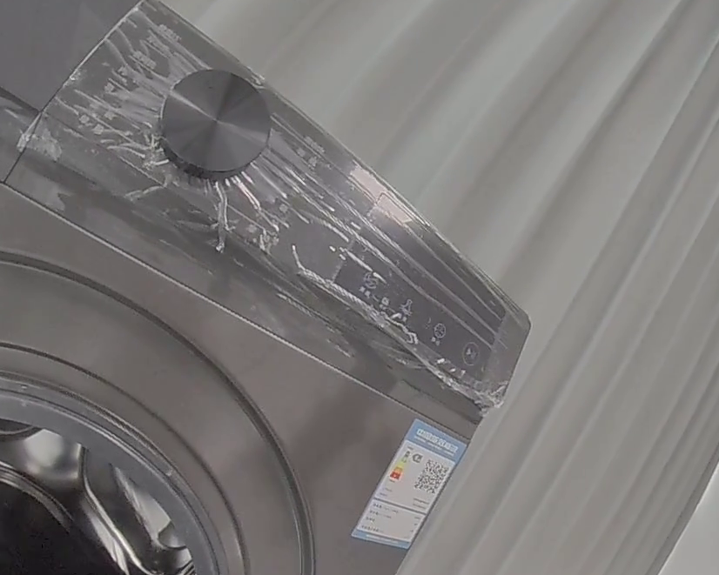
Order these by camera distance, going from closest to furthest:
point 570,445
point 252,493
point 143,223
point 143,223
point 252,493
point 570,445

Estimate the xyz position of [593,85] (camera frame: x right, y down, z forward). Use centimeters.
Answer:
(48.6, -49.1, 94.6)

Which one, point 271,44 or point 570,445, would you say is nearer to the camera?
point 271,44

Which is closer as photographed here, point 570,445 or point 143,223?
point 143,223

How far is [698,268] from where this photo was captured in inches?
49.64

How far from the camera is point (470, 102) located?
817 mm

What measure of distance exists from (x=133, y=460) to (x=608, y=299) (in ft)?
3.656

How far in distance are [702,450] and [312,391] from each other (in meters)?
2.125

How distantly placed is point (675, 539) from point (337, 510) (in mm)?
2356

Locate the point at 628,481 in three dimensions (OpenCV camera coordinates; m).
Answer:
(0.928, 0.649, 1.286)

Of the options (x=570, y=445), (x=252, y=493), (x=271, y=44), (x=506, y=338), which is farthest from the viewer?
(x=570, y=445)

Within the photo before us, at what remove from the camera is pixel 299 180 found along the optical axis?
0.948 ft

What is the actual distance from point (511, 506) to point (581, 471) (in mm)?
292

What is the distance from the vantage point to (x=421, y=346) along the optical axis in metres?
0.325

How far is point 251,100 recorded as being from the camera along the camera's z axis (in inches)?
10.43

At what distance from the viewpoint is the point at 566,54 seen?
949 mm

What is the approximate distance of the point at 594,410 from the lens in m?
1.108

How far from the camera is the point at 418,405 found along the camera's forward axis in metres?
0.341

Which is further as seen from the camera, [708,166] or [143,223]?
[708,166]

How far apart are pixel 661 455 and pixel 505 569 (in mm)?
840

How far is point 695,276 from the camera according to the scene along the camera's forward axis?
4.138 ft

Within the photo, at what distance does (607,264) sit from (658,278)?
0.273m

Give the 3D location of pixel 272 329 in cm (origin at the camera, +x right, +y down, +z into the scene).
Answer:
(-5.4, 2.4, 28.9)
